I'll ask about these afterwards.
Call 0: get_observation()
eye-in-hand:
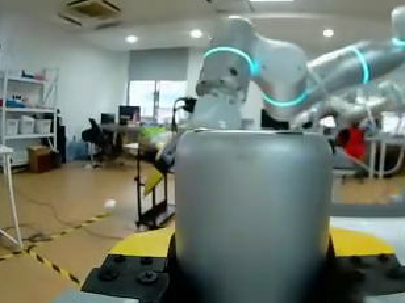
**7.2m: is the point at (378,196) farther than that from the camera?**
no

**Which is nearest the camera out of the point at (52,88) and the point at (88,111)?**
the point at (52,88)

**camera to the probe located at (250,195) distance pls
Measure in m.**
approximately 0.07m

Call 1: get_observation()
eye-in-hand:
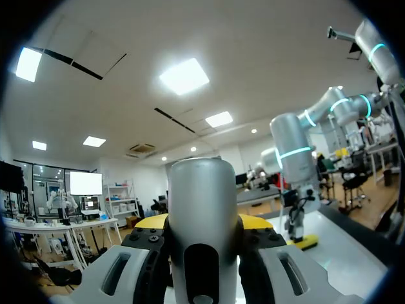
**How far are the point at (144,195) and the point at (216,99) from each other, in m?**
approximately 4.53m

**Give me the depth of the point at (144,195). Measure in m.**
approximately 4.99m

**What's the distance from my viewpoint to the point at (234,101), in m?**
approximately 2.82m

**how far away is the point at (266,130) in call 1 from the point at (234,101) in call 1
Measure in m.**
approximately 2.43m

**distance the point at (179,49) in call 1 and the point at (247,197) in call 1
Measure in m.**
approximately 2.20m

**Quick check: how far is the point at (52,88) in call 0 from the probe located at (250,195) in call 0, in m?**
approximately 5.40m

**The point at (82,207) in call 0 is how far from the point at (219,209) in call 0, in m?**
approximately 3.10m

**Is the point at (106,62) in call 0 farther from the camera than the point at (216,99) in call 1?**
yes

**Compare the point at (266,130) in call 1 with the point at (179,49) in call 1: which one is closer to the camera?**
the point at (179,49) in call 1

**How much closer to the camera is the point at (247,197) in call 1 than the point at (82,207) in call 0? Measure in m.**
1.05m

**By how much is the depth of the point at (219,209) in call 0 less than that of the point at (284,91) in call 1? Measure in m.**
2.45m

